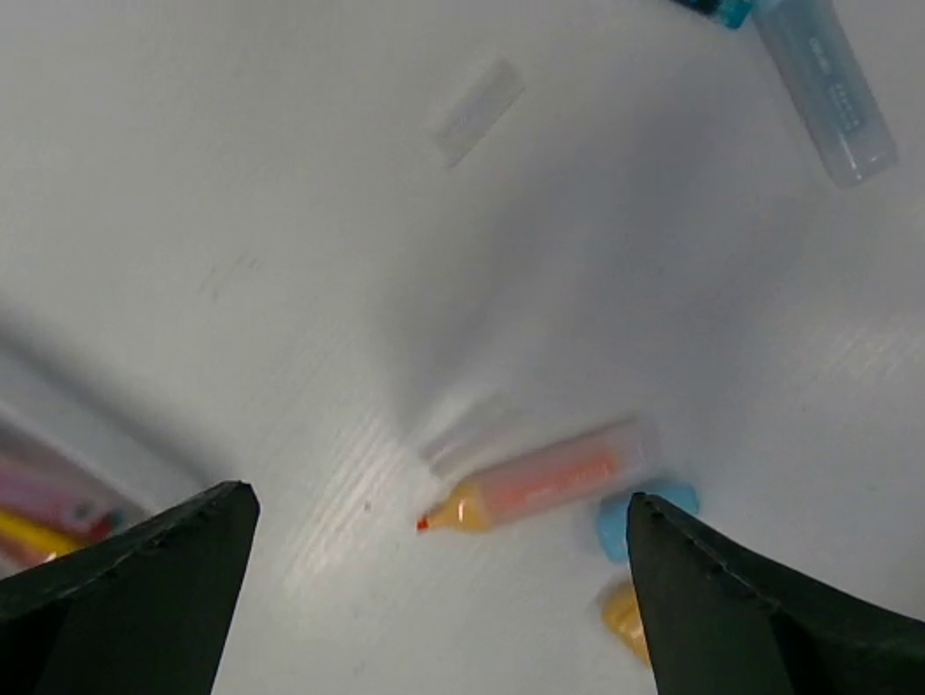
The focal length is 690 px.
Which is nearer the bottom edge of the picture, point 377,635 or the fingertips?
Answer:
Point 377,635.
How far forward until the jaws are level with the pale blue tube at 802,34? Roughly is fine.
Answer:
20 cm.
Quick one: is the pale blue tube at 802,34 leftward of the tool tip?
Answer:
No.
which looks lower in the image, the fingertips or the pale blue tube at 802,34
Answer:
The fingertips.
